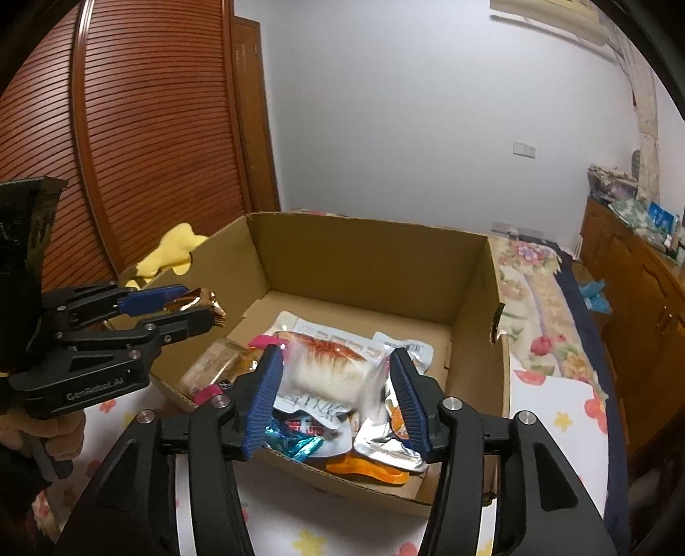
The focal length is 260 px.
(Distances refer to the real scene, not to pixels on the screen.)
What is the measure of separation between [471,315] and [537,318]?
669 millimetres

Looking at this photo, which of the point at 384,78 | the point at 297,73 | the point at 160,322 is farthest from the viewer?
the point at 297,73

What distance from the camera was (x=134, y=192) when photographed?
0.642m

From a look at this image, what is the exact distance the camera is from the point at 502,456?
0.197ft

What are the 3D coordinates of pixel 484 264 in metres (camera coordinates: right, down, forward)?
(0.136, -0.017, 0.212)

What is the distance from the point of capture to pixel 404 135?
156.9cm

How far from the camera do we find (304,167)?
6.598 feet

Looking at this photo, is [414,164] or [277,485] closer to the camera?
[277,485]

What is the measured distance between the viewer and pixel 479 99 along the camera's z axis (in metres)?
1.204

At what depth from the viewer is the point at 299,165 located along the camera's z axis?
2019 millimetres

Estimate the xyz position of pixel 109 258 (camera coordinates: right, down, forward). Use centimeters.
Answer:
(-71.4, -7.9, 60.5)

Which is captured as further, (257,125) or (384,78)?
(257,125)

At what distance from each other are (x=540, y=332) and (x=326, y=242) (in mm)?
702

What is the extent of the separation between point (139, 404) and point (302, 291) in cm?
27.5

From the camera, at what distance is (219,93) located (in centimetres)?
82.5

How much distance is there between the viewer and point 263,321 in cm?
34.0

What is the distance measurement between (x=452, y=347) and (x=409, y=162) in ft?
5.671
